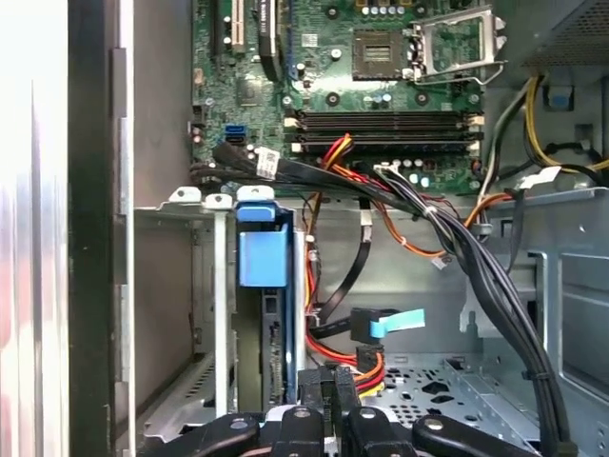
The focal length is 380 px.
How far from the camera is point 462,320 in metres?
0.272

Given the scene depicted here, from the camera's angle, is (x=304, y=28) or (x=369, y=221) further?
(x=304, y=28)

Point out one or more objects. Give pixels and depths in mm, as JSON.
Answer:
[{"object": "blue plug", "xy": [366, 327], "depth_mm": 158}, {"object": "circuit board", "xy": [380, 85], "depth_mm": 318}]

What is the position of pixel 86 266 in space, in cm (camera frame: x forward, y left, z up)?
(16.5, 9.5, -1.5)

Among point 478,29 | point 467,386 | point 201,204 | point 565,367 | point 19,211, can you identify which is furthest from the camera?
point 19,211

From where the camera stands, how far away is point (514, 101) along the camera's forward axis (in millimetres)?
305

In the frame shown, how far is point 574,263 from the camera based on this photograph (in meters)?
0.203

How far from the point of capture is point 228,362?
0.188 metres

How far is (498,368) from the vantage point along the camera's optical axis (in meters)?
0.294

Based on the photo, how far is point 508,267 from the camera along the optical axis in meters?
0.242

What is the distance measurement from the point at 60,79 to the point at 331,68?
248 millimetres

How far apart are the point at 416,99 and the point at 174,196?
0.228 meters

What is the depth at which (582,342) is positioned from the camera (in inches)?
7.76

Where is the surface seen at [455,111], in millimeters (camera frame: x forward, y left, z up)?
(309, -126, 99)

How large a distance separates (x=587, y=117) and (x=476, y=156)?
106mm

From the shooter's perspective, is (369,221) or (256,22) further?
(256,22)

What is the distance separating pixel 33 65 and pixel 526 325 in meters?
0.445

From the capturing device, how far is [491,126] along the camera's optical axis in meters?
0.322
